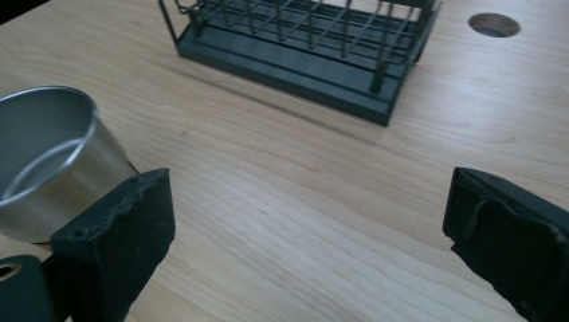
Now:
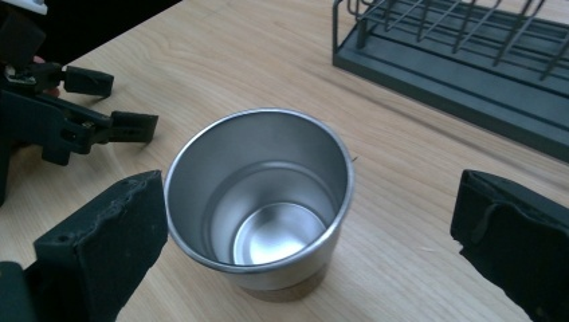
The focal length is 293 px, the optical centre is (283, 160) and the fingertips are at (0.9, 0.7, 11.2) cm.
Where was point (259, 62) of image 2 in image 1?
[112, 59]
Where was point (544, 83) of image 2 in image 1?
[344, 58]
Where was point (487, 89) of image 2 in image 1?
[301, 65]
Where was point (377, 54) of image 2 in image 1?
[212, 42]
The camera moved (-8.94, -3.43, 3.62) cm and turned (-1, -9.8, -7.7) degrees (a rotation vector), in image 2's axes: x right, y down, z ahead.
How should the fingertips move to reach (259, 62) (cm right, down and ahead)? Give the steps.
Same point in image 1: (112, 59)
Lens distortion: small
With the camera's turn undone = (112, 59) rotated by (1, 9.8, 7.7) degrees = (187, 44)
Shift in x = 187 − 259 = -72 px
Pixels from centre = 187 − 283 = -96 px
Depth = (focal length × move right − pixels from centre × move ahead) / shift = (293 × (-8.94) − (-96) × 3.62) / (-72) = (-2619.42 − (-347.52)) / (-72) = -2271.9 / (-72) = 31.6 cm
Right of the camera = (x − centre x) × depth / focal length = (259 − 283) × 31.6 / 293 = -2.6 cm
Down from the camera = (y − centre y) × depth / focal length = (62 − 160) × 31.6 / 293 = -10.6 cm
Offset = (right, down, depth) − fingertips = (-2.6, -10.6, 31.6) − (0.9, 0.7, 11.2) = (-3.5, -11.3, 20.4) cm
Would the fingertips close on that exact spot? no
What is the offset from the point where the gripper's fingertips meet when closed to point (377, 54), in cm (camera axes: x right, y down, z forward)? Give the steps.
Same point in image 1: (212, 42)
Lens distortion: small
With the camera's turn undone = (212, 42) rotated by (1, 9.8, 7.7) degrees = (279, 34)
Shift in x = 279 − 377 = -98 px
Pixels from centre = 279 − 283 = -4 px
Depth = (focal length × move right − pixels from centre × move ahead) / shift = (293 × (-8.94) − (-4) × 3.62) / (-98) = (-2619.42 − (-14.48)) / (-98) = -2604.94 / (-98) = 26.6 cm
Right of the camera = (x − centre x) × depth / focal length = (377 − 283) × 26.6 / 293 = 8.5 cm
Down from the camera = (y − centre y) × depth / focal length = (54 − 160) × 26.6 / 293 = -9.6 cm
Offset = (right, down, depth) − fingertips = (8.5, -9.6, 26.6) − (0.9, 0.7, 11.2) = (7.6, -10.3, 15.4) cm
Would the fingertips close on that exact spot? no
